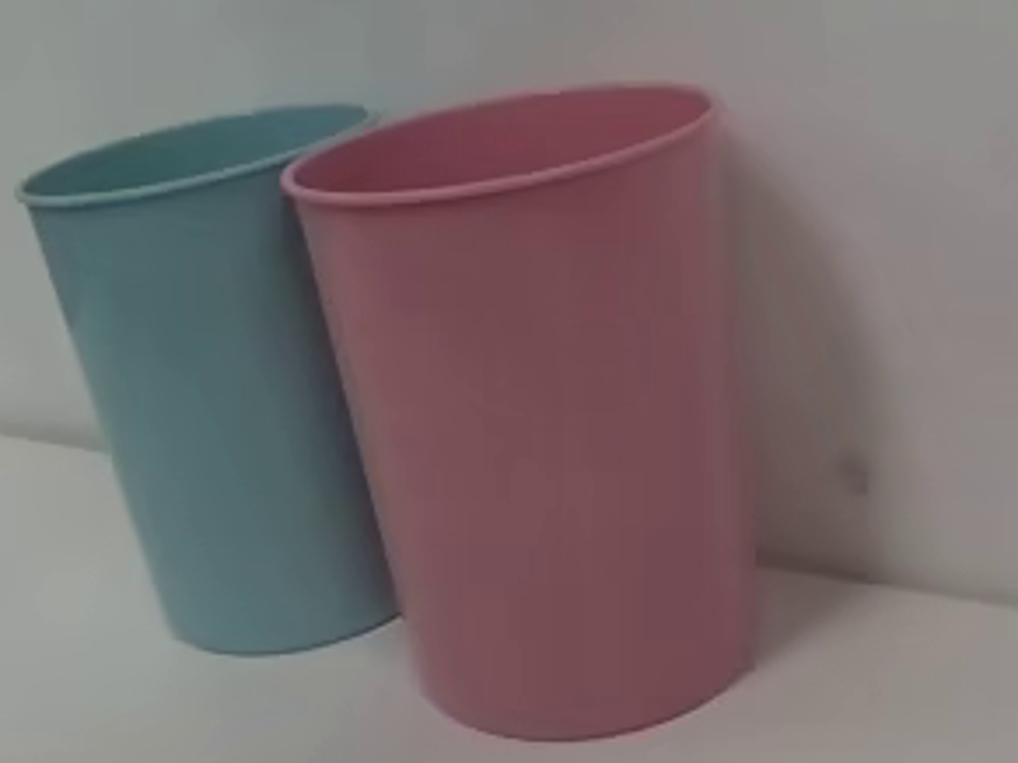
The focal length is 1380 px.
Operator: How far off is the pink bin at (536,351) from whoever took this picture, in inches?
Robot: 18.4 in.
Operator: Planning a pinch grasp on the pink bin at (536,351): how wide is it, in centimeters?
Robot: 13.9 cm.
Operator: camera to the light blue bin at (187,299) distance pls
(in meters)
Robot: 0.559 m.
